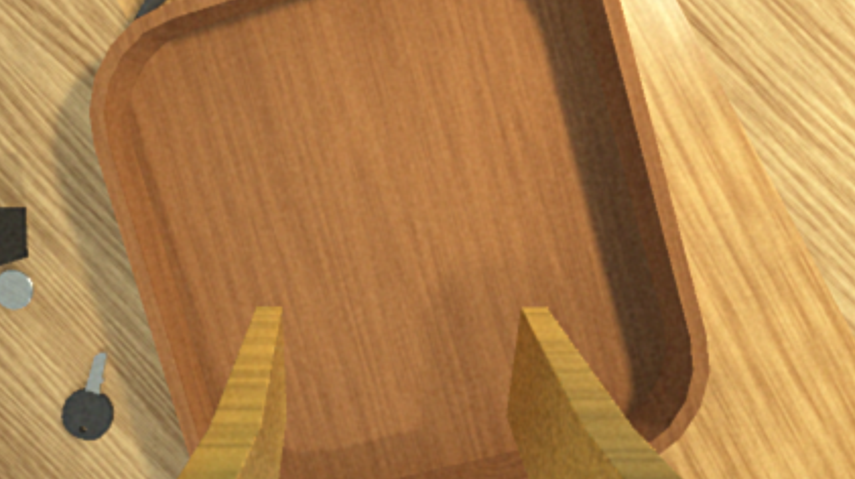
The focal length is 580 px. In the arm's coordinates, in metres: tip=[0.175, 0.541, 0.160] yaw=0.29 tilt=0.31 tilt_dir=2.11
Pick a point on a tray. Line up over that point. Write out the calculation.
Tray: pixel (401, 206)
Where the gripper would land: (392, 228)
Error right in the picture ≈ 0.004 m
Error up in the picture ≈ 0.010 m
Picture right, in the arm's axes = (cos(yaw), sin(yaw)) = (cos(0.29), sin(0.29)) = (0.958, 0.286)
Picture up, in the arm's axes = (-sin(yaw), cos(yaw)) = (-0.286, 0.958)
Move = error right × picture right + error up × picture up = 0.004 × (0.958, 0.286) + 0.010 × (-0.286, 0.958) = (0.001, 0.011) m
Target = tip + move = (0.175, 0.541) + (0.001, 0.011) = (0.176, 0.552) m
Distance to move = √(0.001² + 0.011²) = 0.011 m
Already lined up (within 0.02 m)? 0.011 < 0.02, so yes
